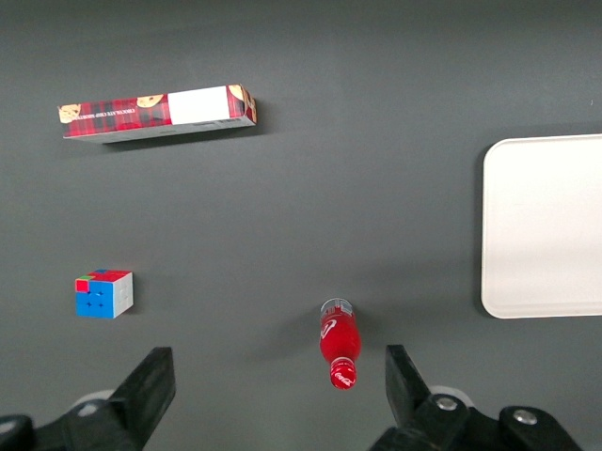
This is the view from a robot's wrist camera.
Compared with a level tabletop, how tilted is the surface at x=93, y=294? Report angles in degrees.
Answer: 0
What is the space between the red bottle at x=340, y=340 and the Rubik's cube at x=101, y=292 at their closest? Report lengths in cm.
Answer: 28.6
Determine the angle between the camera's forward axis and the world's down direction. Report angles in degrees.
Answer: 7
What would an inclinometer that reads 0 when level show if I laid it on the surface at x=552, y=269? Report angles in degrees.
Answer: 1
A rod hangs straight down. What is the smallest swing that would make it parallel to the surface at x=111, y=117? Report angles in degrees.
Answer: 88
